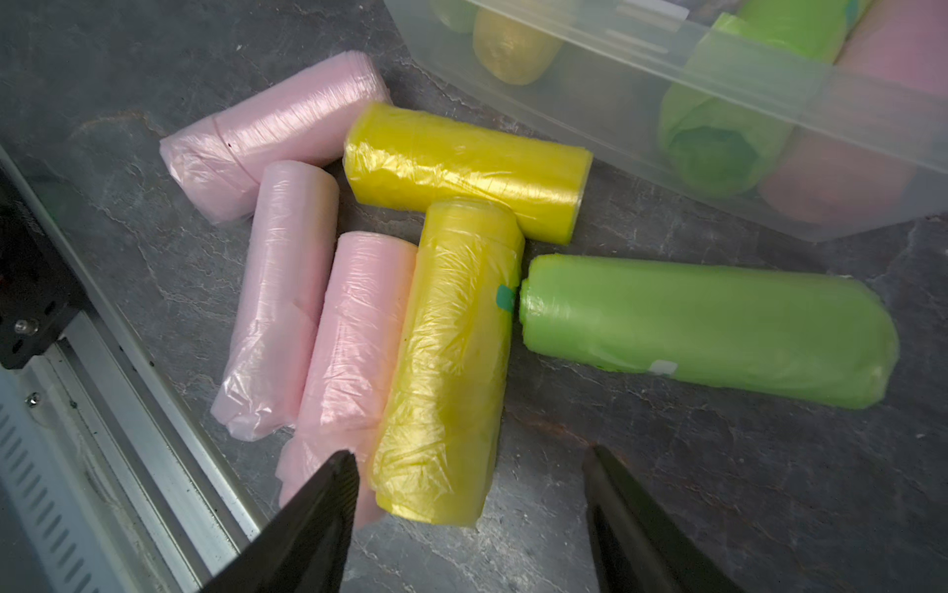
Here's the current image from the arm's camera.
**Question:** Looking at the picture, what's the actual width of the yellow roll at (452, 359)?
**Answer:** 5.2 cm

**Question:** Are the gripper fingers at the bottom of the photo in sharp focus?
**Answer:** No, the dark fingers at the bottom look blurry.

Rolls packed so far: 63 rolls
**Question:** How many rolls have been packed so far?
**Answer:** 63 rolls

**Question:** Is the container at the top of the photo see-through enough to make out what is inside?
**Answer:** Yes, it is translucent.

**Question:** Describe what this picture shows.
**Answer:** Pink, yellow and green rolls that look like plastic bags lie on a dark, stone-patterned surface beside a translucent container holding more rolls, with two dark gripper fingers at the bottom edge.

